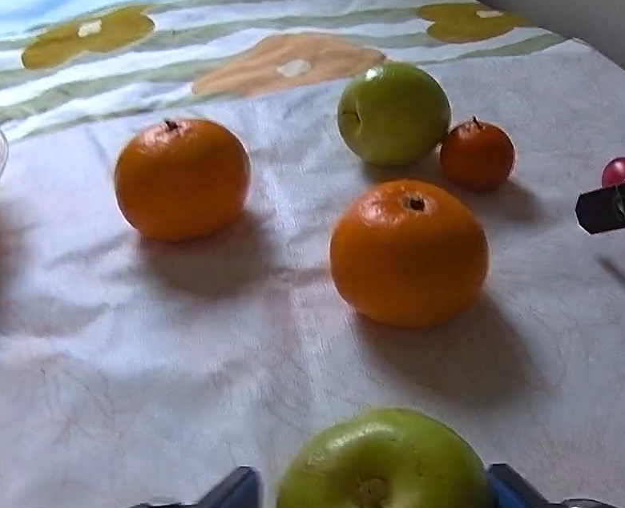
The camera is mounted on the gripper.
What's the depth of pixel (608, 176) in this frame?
Depth: 26 centimeters.
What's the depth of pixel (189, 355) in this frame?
Depth: 21 centimeters.
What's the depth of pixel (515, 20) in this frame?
Depth: 97 centimeters.
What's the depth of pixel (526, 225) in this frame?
Depth: 26 centimeters.
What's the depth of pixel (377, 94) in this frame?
Depth: 28 centimeters.
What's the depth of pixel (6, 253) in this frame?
Depth: 27 centimeters.
